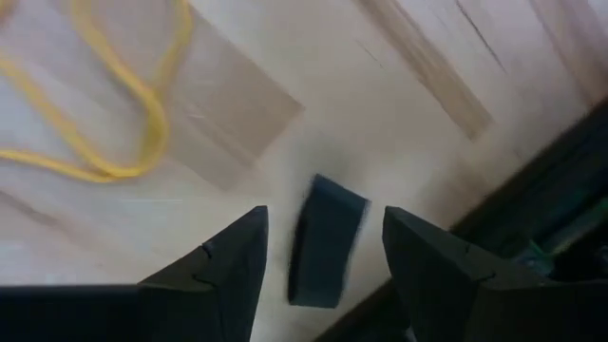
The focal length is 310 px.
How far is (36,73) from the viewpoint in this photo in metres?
0.094

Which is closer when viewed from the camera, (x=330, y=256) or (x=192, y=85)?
(x=192, y=85)

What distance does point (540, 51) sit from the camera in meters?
0.102

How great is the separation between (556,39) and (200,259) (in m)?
0.127

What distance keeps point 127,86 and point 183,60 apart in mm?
20

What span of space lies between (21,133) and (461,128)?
15.0 cm

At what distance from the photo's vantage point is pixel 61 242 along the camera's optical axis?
0.118 metres

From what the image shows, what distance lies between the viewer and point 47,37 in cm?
9.0

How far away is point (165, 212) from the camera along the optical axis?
11.7 centimetres

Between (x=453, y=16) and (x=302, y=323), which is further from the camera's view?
(x=302, y=323)

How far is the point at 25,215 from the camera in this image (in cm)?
11.3

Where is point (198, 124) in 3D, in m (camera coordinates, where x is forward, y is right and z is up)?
(0.104, -0.035, 0.015)

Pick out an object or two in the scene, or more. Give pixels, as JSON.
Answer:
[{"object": "short wide black band", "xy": [326, 239]}, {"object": "yellow band", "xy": [123, 104]}]

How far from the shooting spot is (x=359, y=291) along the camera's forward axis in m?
0.141

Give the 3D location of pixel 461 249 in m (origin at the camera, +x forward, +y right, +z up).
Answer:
(0.074, 0.038, -0.019)

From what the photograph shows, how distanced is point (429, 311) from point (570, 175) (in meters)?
0.079

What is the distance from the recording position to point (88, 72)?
0.311 feet
